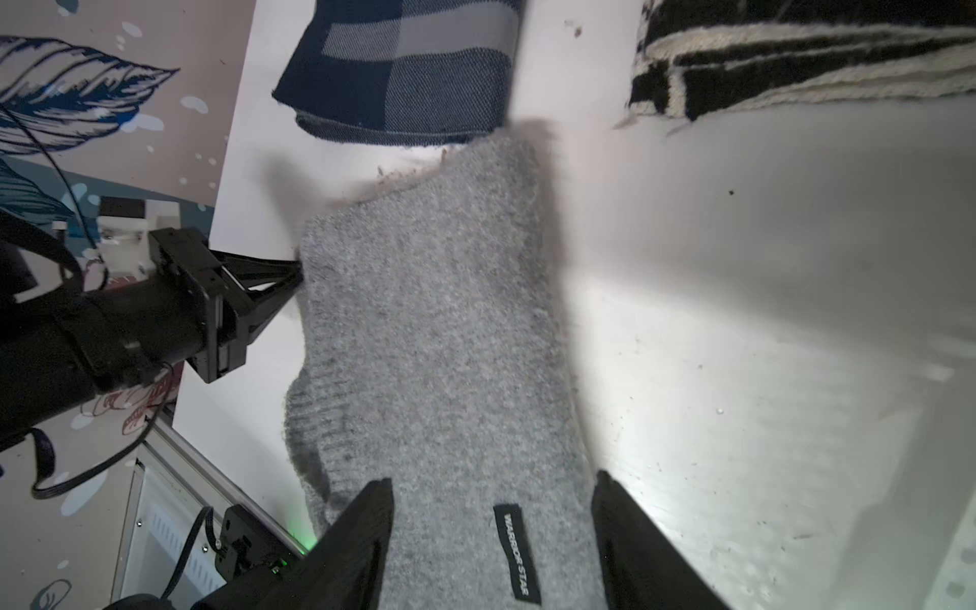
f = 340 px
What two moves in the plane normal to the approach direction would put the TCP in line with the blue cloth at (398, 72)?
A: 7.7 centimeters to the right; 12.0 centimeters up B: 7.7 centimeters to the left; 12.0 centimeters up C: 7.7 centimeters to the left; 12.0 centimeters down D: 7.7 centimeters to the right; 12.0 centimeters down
B: 7.7 centimeters to the left; 12.0 centimeters up

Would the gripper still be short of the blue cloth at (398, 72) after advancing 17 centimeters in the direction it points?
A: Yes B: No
A: Yes

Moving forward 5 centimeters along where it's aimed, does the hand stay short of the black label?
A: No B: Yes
B: Yes

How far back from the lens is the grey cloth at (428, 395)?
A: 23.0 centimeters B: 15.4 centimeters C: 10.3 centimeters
A: 23.0 centimeters

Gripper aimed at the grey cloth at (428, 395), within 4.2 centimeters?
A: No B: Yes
A: No

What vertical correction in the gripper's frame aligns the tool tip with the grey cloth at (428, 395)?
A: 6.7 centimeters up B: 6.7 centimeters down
B: 6.7 centimeters down

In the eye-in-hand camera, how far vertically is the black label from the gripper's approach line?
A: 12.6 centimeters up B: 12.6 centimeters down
B: 12.6 centimeters down

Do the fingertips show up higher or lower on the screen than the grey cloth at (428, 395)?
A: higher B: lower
B: lower

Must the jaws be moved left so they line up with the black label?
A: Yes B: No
B: No

